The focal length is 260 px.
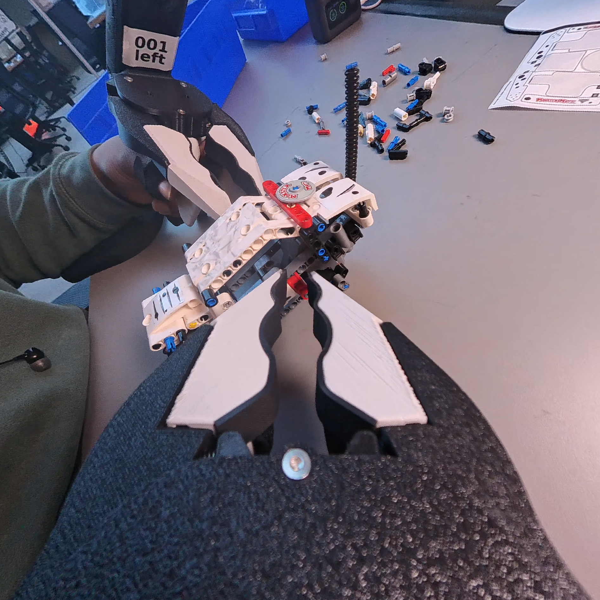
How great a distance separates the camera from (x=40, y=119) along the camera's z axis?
3.970 meters

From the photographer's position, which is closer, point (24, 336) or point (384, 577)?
point (384, 577)

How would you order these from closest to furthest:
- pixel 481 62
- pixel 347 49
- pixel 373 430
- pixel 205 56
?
pixel 373 430 → pixel 481 62 → pixel 347 49 → pixel 205 56

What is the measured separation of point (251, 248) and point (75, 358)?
24.3 centimetres

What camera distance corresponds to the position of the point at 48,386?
8.76 inches

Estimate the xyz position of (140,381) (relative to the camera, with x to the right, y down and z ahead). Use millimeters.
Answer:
(-148, 76, 238)

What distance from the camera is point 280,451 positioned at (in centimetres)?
16.6

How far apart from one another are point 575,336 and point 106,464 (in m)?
0.208

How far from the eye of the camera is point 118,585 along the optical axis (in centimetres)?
3.8

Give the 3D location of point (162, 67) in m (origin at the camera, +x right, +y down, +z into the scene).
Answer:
(-0.114, -0.194, 0.213)

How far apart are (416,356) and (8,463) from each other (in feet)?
0.929

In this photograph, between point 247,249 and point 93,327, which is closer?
point 247,249

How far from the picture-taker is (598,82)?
199mm

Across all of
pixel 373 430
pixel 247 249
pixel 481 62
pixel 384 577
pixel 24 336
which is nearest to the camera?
pixel 384 577

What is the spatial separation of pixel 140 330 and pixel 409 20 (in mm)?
537

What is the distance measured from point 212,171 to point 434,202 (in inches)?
7.70

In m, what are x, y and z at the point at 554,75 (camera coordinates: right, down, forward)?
(0.215, -0.189, 0.215)

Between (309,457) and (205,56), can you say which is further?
(205,56)

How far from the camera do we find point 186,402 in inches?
2.67

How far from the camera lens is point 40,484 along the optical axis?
0.193m

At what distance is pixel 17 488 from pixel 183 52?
1.717ft

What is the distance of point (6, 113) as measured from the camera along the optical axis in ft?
10.149

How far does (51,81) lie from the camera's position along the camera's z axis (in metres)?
3.955
